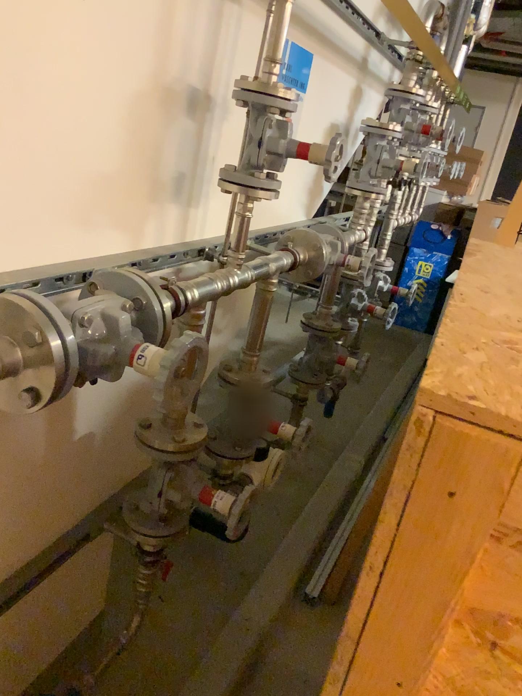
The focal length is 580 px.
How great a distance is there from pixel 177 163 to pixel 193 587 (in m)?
1.48

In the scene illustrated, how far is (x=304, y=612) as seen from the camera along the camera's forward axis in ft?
6.79

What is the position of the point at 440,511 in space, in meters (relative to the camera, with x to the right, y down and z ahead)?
(0.13, 0.13, 0.43)

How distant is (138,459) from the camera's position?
160 cm

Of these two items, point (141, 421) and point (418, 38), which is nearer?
point (141, 421)

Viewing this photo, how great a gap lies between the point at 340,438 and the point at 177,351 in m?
2.39

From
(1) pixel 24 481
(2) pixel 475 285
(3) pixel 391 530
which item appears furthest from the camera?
(1) pixel 24 481

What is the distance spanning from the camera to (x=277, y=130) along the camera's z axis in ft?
3.95

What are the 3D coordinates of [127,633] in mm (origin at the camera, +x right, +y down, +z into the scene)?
(-351, 777, 1538)

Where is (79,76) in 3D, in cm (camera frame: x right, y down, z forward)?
(-30, -44, 97)

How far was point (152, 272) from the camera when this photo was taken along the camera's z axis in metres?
1.19

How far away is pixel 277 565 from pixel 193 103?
1.59 m

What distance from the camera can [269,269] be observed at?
150cm

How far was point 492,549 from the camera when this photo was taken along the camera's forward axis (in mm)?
438

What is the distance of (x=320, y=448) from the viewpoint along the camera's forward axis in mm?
3061

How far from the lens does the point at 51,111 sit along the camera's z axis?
943 millimetres

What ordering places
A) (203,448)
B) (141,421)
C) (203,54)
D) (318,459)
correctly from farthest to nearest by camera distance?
(318,459) → (203,448) → (141,421) → (203,54)

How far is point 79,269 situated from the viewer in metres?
1.08

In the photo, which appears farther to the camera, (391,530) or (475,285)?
(475,285)

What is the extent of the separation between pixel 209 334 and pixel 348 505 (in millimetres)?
1201

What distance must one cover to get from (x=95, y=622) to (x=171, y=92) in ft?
4.68

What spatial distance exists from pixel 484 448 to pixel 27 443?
1.01 m

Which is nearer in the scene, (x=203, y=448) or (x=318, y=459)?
(x=203, y=448)
